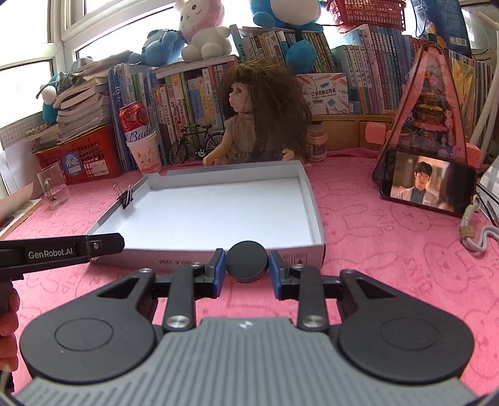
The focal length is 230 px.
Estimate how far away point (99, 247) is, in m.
0.14
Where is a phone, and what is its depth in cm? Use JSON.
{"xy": [428, 186], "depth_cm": 27.3}
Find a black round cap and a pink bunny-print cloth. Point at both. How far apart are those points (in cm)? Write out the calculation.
Black round cap: pixel (247, 262), depth ≈ 13.9 cm
Pink bunny-print cloth: pixel (390, 249), depth ≈ 22.8 cm
Offset across the image ≈ 16.7 cm
Depth offset = 22.8 − 13.9 = 8.9 cm
Distance = √(offset across the image² + depth offset²) = √(16.7² + 8.9²) = 18.9 cm
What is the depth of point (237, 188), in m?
0.40
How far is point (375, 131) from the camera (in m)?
0.35
